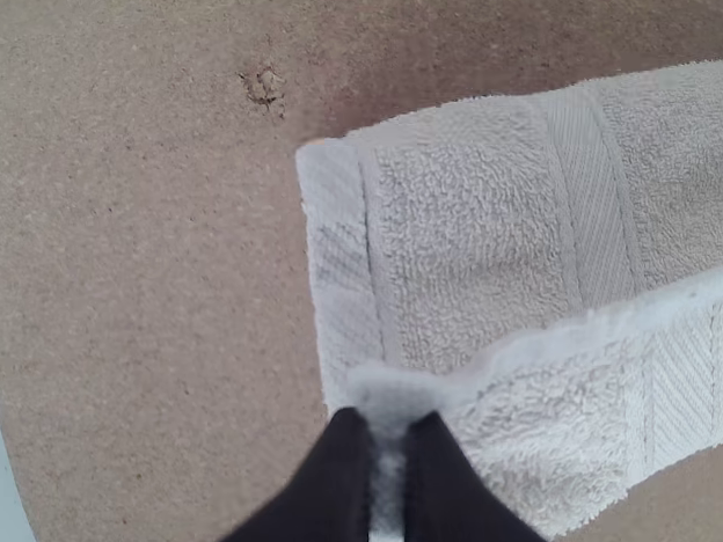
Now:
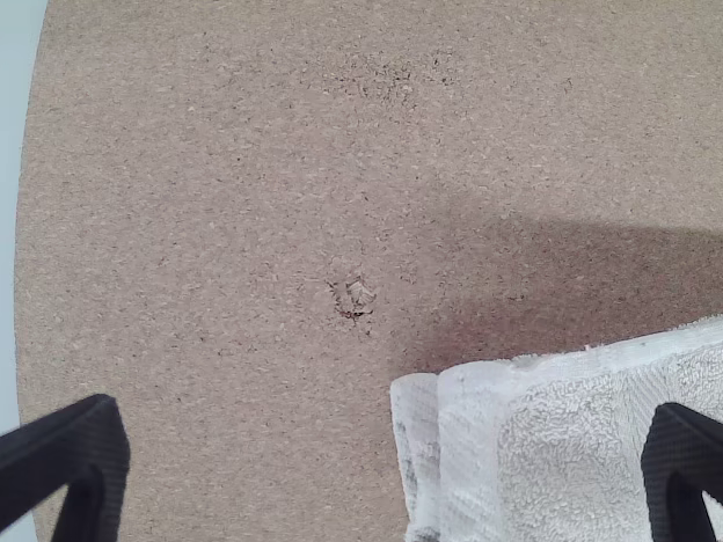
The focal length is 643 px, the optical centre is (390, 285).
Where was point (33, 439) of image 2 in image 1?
on the gripper
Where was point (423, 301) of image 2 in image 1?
[332, 79]
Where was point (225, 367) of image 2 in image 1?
[150, 170]
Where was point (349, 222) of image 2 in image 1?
[255, 20]
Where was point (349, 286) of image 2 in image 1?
[260, 76]
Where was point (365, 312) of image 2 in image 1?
[277, 96]
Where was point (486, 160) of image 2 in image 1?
out of view
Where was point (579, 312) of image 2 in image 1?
[499, 78]
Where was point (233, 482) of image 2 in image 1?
[163, 287]
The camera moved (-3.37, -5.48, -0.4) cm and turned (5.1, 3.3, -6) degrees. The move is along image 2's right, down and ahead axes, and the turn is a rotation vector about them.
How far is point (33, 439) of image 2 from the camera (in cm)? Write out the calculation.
Match in image 1: it moves with the camera, so can't triangulate
Estimated depth ≈ 6.2 cm
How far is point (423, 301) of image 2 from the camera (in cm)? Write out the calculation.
Match in image 1: (332, 79)
Lens distortion: too large to triangulate
Estimated depth ≈ 20.0 cm
